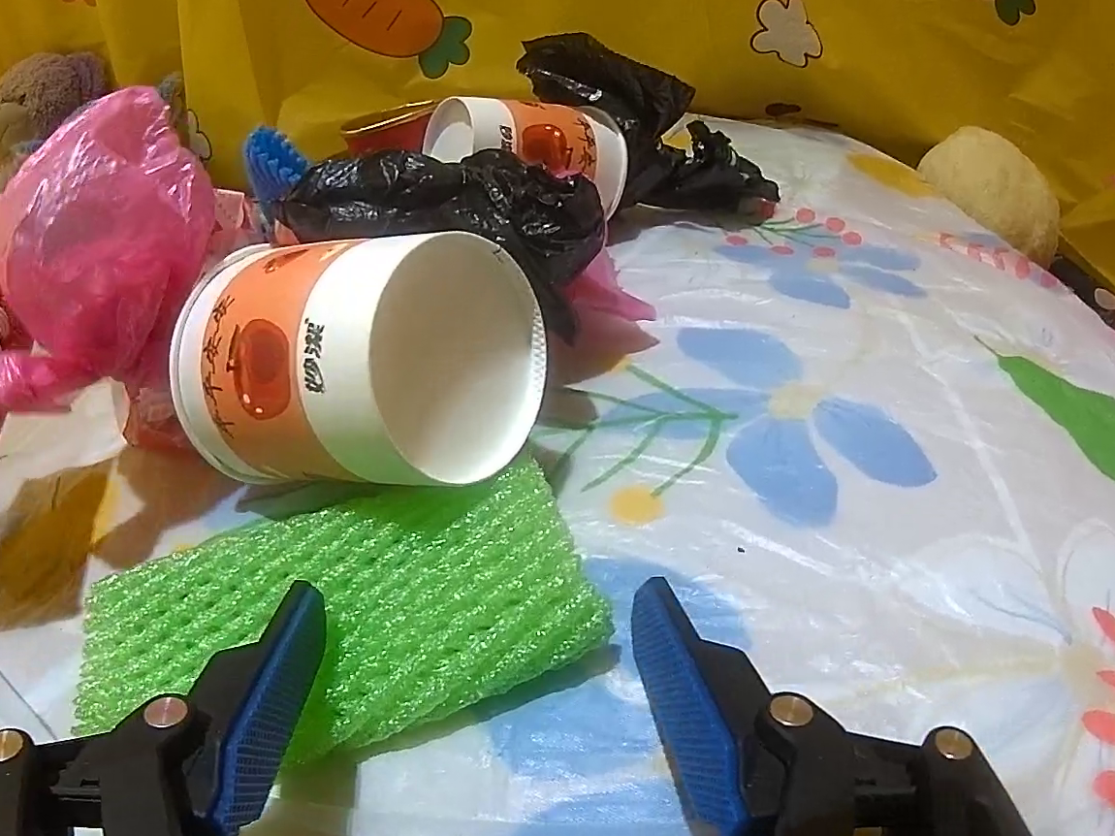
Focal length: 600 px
(1) The orange-and-white paper cup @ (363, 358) would end up on which side, right or left, if the picture were turned through 360°?
Solution: left
(2) Which half of the picture (left or right) would you mask so that the orange-and-white paper cup disappears?
Solution: left
